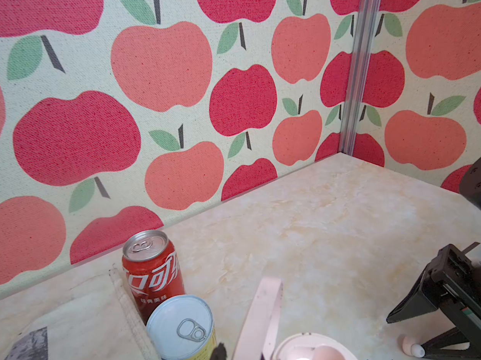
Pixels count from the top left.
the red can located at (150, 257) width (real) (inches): 2.4
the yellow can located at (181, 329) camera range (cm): 28.1
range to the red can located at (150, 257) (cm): 29.6
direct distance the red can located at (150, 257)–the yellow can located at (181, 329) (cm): 8.2
